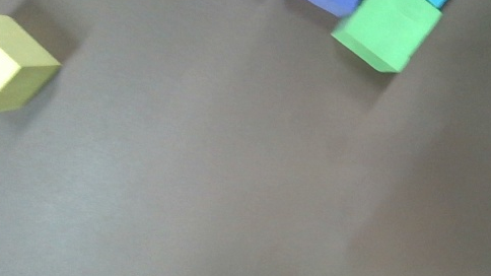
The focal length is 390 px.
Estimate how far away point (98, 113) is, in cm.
38.6
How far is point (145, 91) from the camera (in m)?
0.383
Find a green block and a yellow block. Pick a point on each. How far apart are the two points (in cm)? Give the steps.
Green block: pixel (393, 19), depth ≈ 32.3 cm
Yellow block: pixel (10, 67), depth ≈ 31.0 cm
Gap in the image plane ≈ 31.0 cm
Depth gap = 32.3 − 31.0 = 1.3 cm
Distance = √(gap in the image plane² + depth gap²) = √(31.0² + 1.3²) = 31.0 cm
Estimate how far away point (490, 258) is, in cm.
45.5
